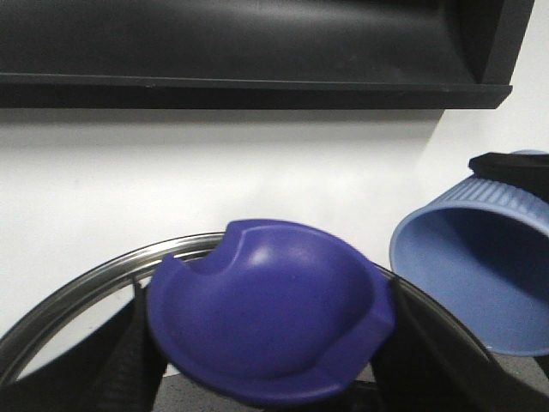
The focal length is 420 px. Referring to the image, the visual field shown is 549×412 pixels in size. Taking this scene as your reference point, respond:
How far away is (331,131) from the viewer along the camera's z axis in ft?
1.397

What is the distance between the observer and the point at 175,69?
30.5cm

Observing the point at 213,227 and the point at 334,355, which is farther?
the point at 213,227

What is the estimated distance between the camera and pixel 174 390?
1.475ft

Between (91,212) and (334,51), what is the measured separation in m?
0.250

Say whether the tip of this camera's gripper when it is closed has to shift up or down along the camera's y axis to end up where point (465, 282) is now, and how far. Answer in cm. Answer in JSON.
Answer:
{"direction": "down", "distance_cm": 2.0}

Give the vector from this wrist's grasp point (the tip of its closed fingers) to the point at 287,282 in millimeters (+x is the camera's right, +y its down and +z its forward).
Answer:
(4, -7, 2)

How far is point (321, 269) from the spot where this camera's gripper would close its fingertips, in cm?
1.8

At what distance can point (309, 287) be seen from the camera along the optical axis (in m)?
0.118

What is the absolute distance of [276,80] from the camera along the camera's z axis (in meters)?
0.325

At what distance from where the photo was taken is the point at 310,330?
108mm

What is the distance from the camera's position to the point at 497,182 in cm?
20.8

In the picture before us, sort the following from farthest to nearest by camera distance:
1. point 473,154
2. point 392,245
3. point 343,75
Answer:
point 473,154 > point 343,75 > point 392,245

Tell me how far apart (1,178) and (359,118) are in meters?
0.324

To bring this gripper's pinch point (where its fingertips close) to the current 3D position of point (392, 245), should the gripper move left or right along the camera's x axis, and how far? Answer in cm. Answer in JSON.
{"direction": "right", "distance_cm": 6.5}

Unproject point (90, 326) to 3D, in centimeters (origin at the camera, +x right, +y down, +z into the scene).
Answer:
(-17.7, 13.2, 41.1)

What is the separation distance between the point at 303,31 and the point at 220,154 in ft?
0.430

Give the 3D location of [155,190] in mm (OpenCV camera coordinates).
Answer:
(-109, 1, 386)

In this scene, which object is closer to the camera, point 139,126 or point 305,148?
point 139,126

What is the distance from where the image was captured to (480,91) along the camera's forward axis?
38.2 centimetres

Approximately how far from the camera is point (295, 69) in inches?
13.29

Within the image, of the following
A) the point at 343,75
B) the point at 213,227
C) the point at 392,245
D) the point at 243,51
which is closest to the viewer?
the point at 392,245

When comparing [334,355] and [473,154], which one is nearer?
[334,355]

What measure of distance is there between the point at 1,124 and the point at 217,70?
172 millimetres

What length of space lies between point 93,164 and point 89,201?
0.110 ft

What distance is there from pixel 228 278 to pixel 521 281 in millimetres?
189

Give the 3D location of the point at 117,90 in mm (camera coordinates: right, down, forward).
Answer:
(-105, -65, 282)
